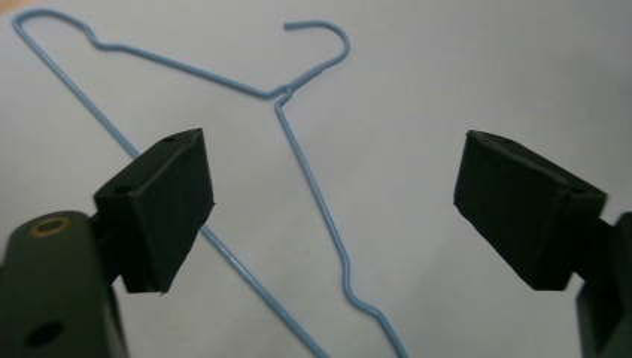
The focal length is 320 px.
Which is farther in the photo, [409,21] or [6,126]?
[409,21]

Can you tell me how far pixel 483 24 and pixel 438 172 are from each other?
0.180 metres

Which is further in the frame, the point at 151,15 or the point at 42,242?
the point at 151,15

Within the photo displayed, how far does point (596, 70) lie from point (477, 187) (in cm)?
31.8

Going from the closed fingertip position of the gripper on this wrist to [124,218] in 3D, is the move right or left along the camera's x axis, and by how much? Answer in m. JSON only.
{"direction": "left", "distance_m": 0.045}

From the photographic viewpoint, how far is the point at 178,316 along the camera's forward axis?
7.19 inches

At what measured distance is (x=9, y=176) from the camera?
20.8 centimetres

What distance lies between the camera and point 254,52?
271mm

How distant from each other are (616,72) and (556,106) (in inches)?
3.43

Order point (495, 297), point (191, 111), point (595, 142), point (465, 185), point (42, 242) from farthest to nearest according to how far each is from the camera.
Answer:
point (595, 142)
point (191, 111)
point (495, 297)
point (465, 185)
point (42, 242)

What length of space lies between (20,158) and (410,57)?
30.5 centimetres

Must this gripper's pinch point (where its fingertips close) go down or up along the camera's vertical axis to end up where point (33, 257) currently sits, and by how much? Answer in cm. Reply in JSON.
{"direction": "down", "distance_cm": 1.9}

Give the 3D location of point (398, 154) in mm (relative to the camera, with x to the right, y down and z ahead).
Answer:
(62, -19, 243)

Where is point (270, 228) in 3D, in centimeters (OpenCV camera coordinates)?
(-3.0, 3.2, 21.0)

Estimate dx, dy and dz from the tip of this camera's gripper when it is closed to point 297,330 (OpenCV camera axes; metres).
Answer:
(-0.016, 0.091, 0.077)

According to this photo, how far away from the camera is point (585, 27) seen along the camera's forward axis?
1.073 feet

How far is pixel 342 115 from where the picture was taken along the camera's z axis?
25.3 cm

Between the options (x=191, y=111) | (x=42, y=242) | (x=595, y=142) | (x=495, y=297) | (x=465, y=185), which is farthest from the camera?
(x=595, y=142)

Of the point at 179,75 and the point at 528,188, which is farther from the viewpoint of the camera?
the point at 179,75

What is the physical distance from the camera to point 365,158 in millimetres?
238

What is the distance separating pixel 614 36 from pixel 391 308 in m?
0.363

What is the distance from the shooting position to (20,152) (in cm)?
21.5

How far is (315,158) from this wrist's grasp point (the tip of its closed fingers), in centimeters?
12.7

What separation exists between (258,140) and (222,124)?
0.030 meters

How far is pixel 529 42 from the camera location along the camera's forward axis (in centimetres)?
31.0

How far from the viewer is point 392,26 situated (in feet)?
0.987

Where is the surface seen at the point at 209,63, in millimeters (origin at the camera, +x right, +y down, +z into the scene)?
(-87, -94, 262)
